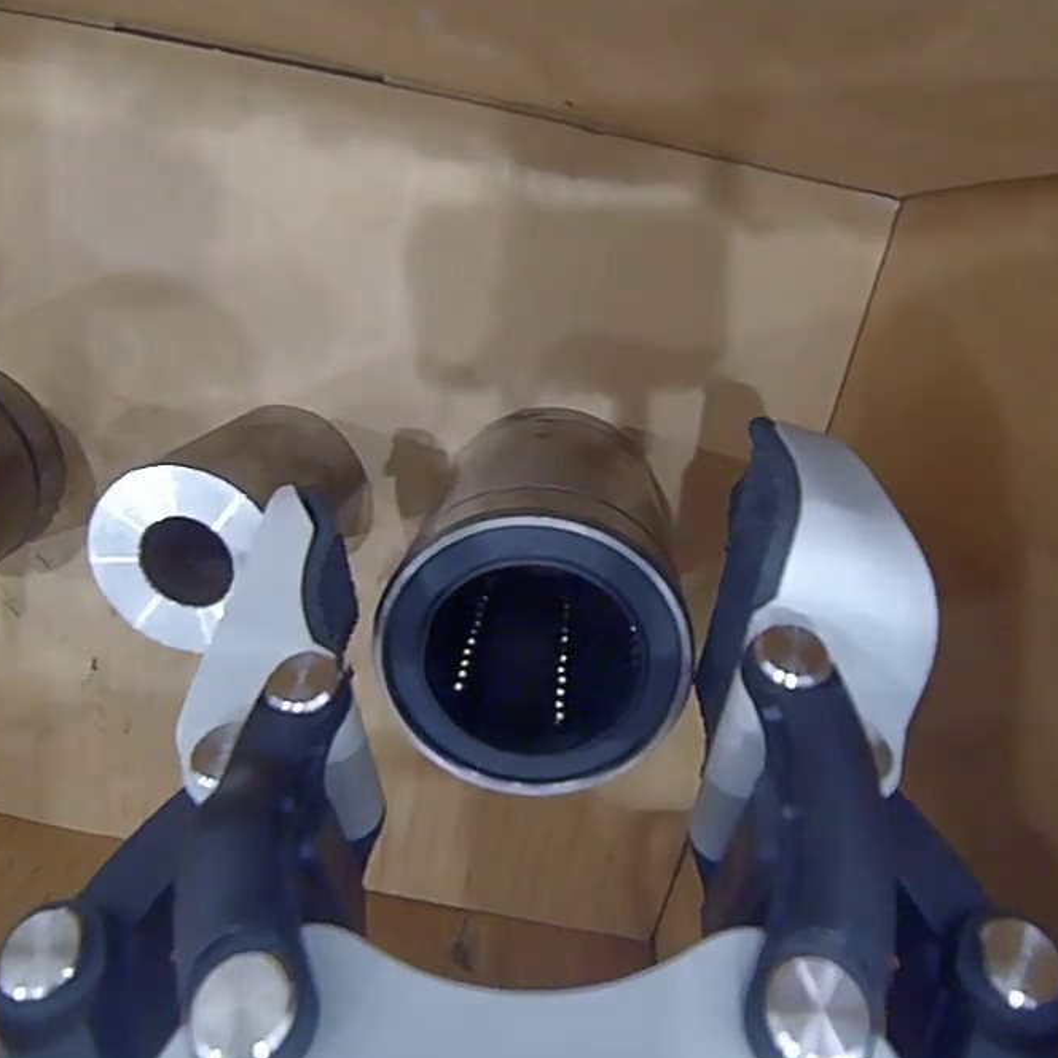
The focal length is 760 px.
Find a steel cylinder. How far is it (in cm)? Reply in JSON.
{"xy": [169, 534], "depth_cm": 14.2}
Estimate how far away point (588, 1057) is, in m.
0.057
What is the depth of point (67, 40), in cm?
15.4
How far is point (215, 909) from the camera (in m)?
0.065
